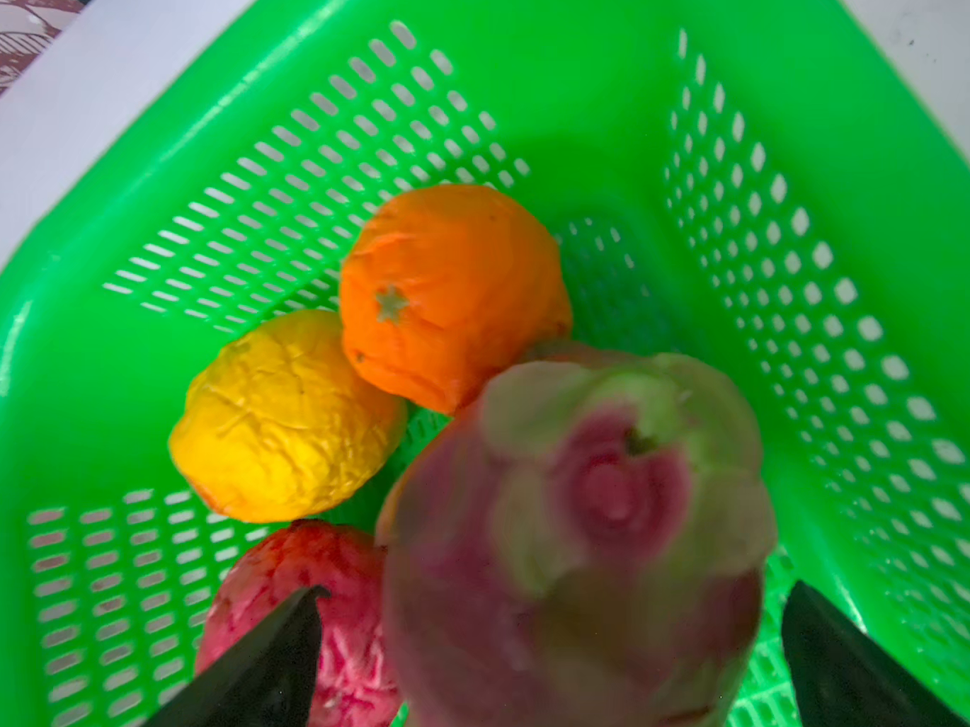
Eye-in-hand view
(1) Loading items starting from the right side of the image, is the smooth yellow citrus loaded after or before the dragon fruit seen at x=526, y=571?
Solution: After.
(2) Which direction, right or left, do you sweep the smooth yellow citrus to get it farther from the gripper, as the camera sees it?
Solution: Left.
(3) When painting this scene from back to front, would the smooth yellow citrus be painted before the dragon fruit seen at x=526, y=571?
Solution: Yes.
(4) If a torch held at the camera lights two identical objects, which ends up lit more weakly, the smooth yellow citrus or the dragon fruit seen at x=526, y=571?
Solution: The smooth yellow citrus.
